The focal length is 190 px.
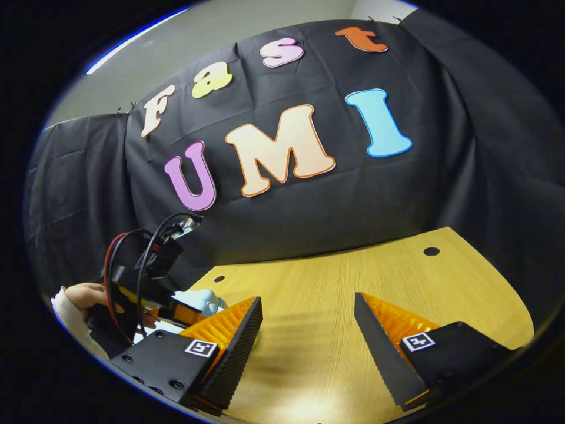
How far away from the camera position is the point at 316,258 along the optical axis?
0.715 metres

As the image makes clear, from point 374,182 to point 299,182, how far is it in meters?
0.265

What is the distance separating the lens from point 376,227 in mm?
635

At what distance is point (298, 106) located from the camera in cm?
60.3

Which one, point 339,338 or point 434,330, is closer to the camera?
point 434,330

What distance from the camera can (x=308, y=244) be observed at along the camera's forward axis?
723 mm

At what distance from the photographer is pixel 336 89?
54.6 centimetres

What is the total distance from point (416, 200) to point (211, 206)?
0.818m

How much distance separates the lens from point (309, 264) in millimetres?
688

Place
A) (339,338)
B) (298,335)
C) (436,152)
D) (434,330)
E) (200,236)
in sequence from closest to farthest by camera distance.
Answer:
(434,330) → (339,338) → (298,335) → (436,152) → (200,236)

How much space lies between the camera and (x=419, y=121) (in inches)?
18.59

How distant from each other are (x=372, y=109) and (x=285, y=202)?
51.3 cm

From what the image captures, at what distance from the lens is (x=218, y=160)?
2.351ft

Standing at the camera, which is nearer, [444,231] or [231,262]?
[444,231]

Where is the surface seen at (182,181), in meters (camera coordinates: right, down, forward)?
(-0.467, -0.162, 0.774)

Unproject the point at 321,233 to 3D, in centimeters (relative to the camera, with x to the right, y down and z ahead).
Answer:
(14.5, 9.2, 69.7)

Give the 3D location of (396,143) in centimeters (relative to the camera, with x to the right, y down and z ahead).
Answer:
(38.9, -27.9, 52.8)

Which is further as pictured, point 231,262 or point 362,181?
point 231,262

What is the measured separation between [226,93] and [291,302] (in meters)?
0.950

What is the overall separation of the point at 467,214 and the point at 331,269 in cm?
64.6

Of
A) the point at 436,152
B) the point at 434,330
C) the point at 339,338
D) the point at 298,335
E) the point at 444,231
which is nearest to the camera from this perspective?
the point at 434,330

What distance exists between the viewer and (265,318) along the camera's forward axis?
46.4 centimetres

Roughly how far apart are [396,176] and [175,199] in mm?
974
